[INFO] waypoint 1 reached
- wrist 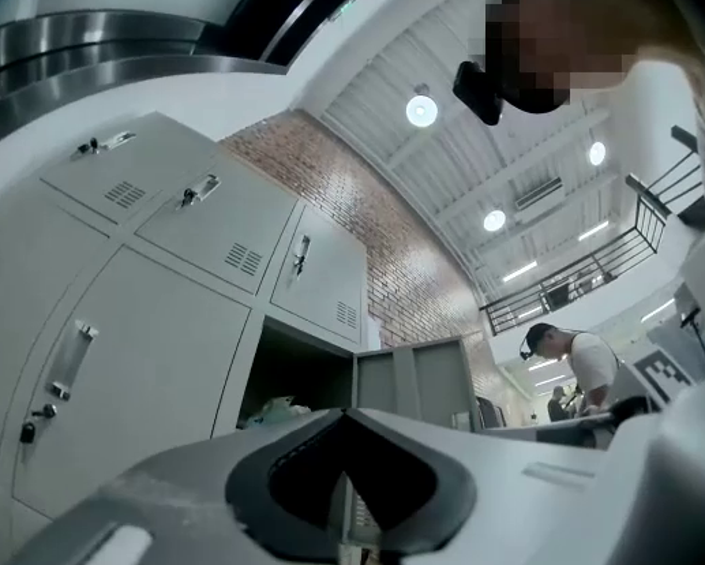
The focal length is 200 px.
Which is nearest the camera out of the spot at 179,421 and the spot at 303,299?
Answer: the spot at 179,421
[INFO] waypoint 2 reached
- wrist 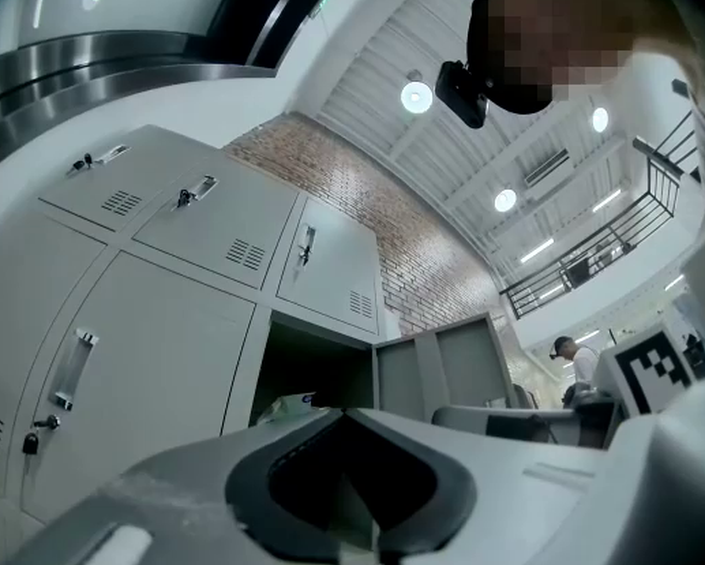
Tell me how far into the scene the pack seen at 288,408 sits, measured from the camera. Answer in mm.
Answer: 359mm
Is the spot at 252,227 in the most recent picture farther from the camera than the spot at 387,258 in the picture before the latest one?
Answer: no
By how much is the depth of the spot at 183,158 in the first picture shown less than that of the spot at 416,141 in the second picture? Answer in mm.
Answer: 3173mm
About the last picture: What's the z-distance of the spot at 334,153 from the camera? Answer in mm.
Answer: 2459mm
